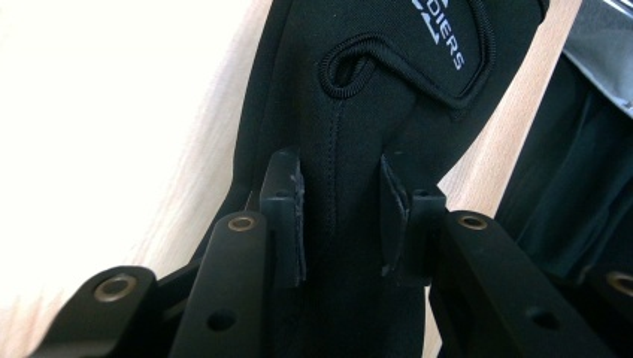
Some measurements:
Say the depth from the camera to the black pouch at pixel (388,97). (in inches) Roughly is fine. 4 in
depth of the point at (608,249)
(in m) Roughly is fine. 0.21 m
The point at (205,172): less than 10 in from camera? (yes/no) yes
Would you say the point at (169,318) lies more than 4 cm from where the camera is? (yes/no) yes
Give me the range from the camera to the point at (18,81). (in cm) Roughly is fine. 17 cm
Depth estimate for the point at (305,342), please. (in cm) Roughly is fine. 11 cm
